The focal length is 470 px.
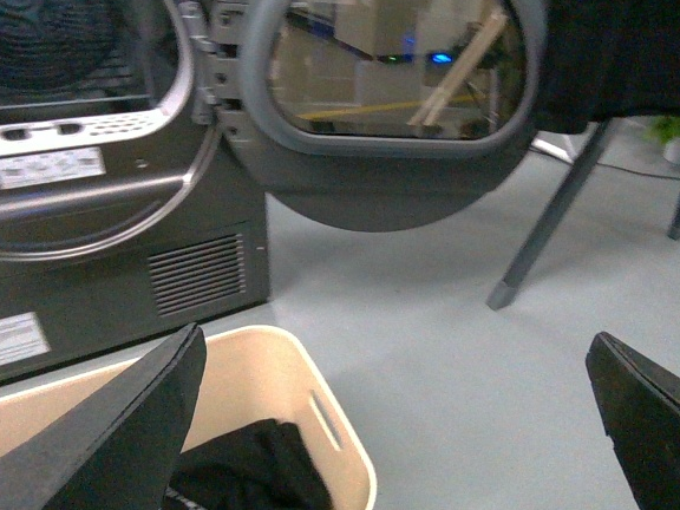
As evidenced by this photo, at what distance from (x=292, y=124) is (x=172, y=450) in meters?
0.616

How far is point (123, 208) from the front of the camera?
712mm

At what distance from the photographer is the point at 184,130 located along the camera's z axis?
704 mm

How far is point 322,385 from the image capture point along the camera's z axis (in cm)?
48.8

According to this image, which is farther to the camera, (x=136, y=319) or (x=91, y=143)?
(x=136, y=319)

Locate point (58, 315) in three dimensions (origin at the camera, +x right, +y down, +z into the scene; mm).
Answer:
(-441, 95, 741)

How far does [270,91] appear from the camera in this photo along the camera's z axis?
62.4cm

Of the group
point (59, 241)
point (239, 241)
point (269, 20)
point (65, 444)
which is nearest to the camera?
point (65, 444)

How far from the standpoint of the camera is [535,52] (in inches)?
27.12

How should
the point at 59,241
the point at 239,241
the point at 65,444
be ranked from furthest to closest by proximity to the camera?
the point at 239,241 → the point at 59,241 → the point at 65,444

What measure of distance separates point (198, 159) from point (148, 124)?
0.086 metres

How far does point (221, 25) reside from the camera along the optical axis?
1.930ft

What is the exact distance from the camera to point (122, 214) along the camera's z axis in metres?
0.715

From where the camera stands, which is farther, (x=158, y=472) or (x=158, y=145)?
(x=158, y=145)

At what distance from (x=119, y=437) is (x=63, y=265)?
734 millimetres

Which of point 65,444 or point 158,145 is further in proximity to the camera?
point 158,145

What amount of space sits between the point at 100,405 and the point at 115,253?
0.728 meters

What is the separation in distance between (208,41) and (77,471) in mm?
660

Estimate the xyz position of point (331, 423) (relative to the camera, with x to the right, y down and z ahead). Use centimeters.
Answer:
(-0.9, 17.1, 47.9)

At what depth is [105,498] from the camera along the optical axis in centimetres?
6.8

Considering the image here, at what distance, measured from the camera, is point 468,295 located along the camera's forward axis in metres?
1.000

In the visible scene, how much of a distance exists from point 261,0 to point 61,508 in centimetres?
60.9

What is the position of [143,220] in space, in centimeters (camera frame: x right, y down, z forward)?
(-30.3, -5.4, 73.0)
